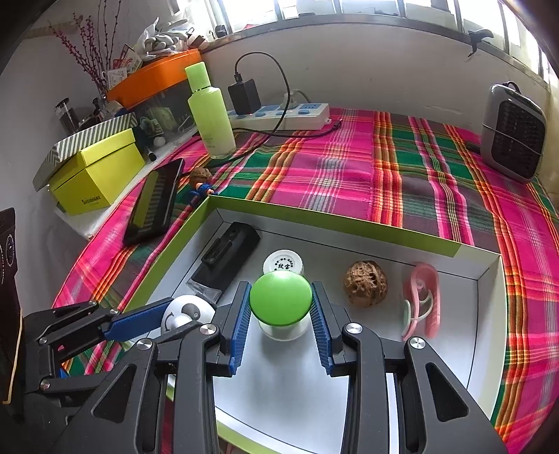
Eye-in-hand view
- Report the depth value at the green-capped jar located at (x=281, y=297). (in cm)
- Close to 10.7 cm.
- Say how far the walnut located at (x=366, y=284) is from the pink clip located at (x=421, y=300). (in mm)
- About 40 mm.
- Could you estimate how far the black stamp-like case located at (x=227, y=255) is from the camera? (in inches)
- 6.1 in, roughly.
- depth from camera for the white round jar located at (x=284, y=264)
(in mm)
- Somewhere near 142 mm.
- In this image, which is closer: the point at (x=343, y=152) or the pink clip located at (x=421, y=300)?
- The pink clip located at (x=421, y=300).
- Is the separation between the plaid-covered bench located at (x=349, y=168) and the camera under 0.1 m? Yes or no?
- no
